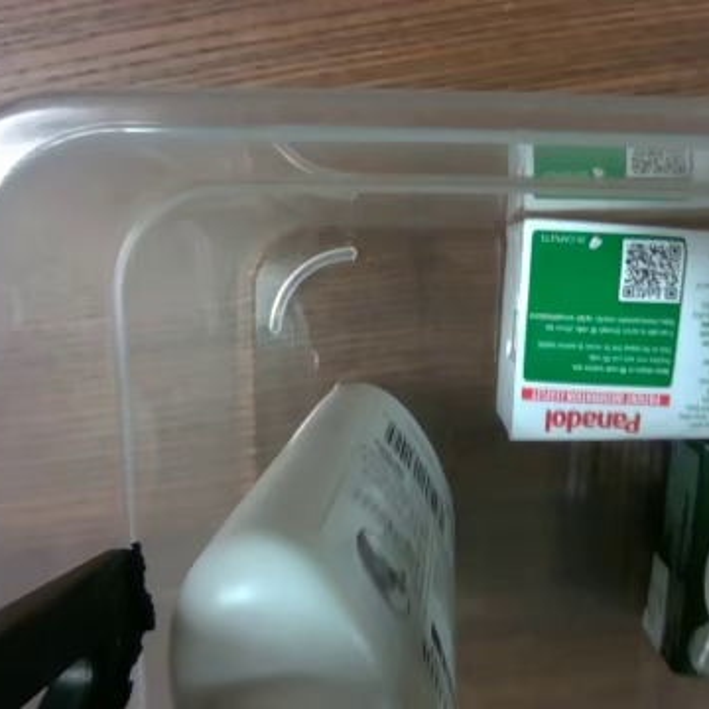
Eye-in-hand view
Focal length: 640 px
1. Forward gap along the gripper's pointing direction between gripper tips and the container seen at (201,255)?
Roughly 0.093 m
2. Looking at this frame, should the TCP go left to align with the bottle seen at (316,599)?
Yes
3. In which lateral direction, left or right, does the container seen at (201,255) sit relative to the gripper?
Left
